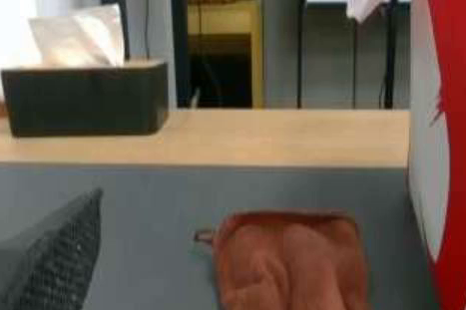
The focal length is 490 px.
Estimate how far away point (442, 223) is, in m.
0.327
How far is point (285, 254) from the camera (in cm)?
34.4
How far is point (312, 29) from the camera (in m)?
2.637
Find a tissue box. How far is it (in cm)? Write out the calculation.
Position in the image: (98, 100)
Opposite edges: (5, 100), (167, 96)
Span in the image = √((167 − 5)² + (100 − 96)²) = 162 px
True span ≈ 24.4 cm
Depth = focal length × true span / span in the image = 490 × 24.4 / 162 = 73.8 cm
